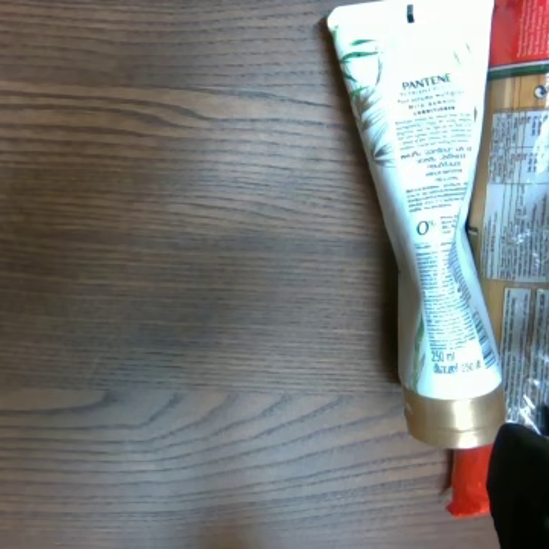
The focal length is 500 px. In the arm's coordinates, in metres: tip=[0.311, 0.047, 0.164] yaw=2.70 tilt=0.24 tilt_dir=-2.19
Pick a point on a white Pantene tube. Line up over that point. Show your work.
White Pantene tube: at (412, 44)
Going straight down, the gripper lands at: (204, 269)
Gap right in the picture ≈ 0.093 m
Gap up in the picture ≈ 0.108 m
Picture right, in the arm's axes = (cos(yaw), sin(yaw)) = (cos(2.70), sin(2.70)) = (-0.904, 0.427)
Picture up, in the arm's axes = (-sin(yaw), cos(yaw)) = (-0.427, -0.904)
Move = gap right × picture right + gap up × picture up = 0.093 × (-0.904, 0.427) + 0.108 × (-0.427, -0.904) = (-0.130, -0.058) m
Target = tip + move = (0.311, 0.047) + (-0.130, -0.058) = (0.181, -0.011) m
Length of the move = √((-0.130)² + (-0.058)²) = 0.142 m
Lined up already (within 0.02 m)? 0.142 ≥ 0.02, so no
